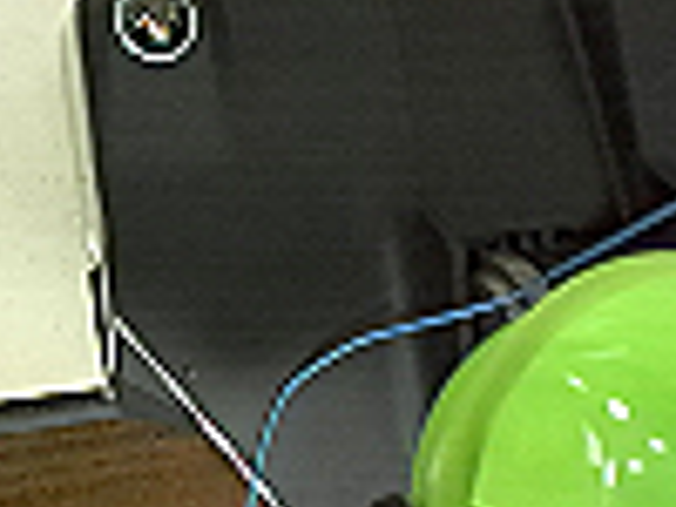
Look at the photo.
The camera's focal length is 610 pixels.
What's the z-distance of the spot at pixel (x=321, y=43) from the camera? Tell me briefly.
Somewhere near 44.0cm.
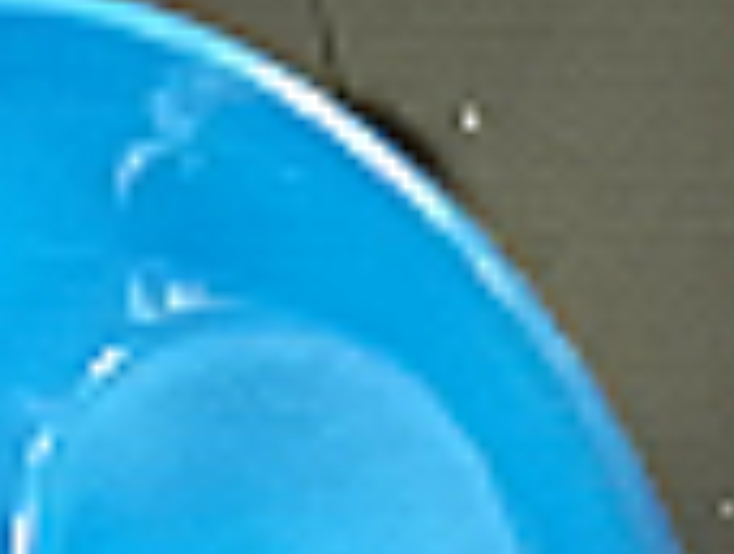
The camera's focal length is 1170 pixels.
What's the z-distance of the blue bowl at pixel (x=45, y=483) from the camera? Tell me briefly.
Somewhere near 20.4cm.
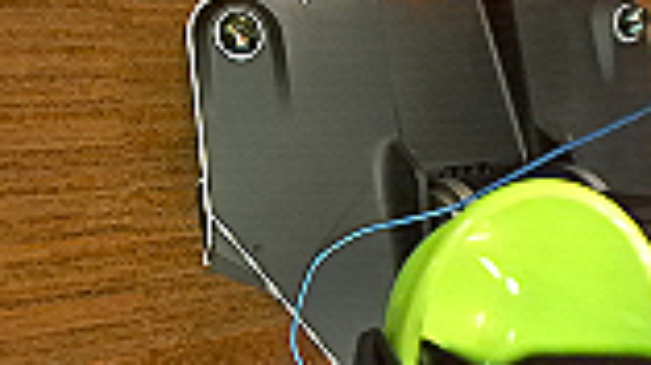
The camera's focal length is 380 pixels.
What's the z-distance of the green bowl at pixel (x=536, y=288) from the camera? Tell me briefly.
Somewhere near 14.6cm.
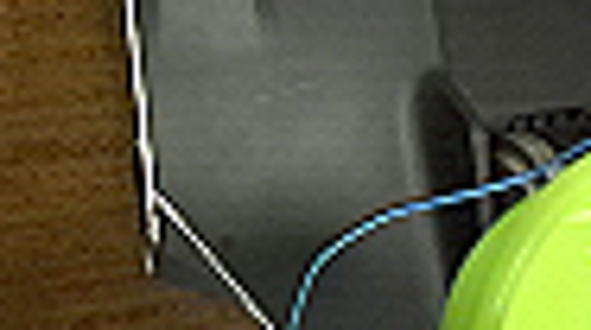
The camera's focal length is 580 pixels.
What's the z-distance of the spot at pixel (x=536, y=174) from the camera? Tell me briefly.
Somewhere near 35.2cm.
